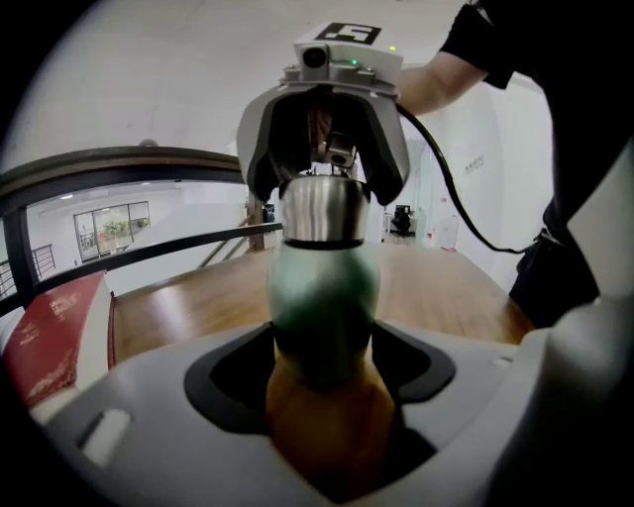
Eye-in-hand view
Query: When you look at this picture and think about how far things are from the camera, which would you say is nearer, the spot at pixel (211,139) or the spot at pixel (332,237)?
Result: The spot at pixel (332,237).
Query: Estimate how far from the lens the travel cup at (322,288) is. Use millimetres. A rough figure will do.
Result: 73 mm.
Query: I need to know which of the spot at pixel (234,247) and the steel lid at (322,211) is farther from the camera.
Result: The spot at pixel (234,247).
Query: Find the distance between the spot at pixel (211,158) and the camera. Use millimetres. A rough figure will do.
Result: 292 mm.
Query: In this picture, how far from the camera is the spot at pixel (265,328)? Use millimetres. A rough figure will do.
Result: 94 mm.
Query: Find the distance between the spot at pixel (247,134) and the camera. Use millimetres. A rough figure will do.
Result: 66 mm.
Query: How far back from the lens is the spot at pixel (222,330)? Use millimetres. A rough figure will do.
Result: 127 mm.
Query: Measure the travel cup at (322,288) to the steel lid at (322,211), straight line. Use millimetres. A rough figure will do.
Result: 38 mm.
